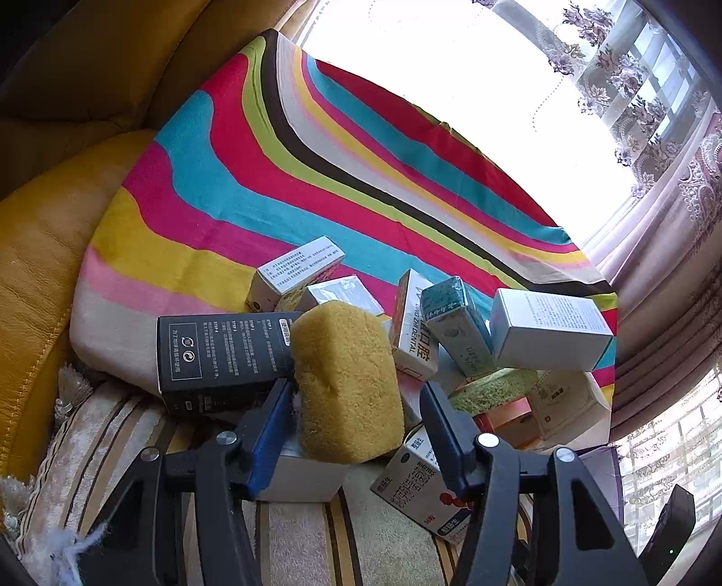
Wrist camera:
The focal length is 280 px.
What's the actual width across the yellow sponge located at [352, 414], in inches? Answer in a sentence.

Side to side, the width of the yellow sponge located at [352, 414] is about 1.5in.

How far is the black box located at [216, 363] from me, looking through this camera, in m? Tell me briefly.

The black box located at [216, 363] sits 0.109m from the camera.

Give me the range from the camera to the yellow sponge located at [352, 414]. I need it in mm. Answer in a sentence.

The yellow sponge located at [352, 414] appears at a camera distance of 92mm.

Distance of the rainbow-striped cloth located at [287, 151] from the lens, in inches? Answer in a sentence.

The z-distance from the camera to the rainbow-striped cloth located at [287, 151] is 12.5in.

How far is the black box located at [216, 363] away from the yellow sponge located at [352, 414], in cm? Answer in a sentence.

Measured in 3D, the distance from the black box located at [216, 363] to the yellow sponge located at [352, 414] is 6.3cm.

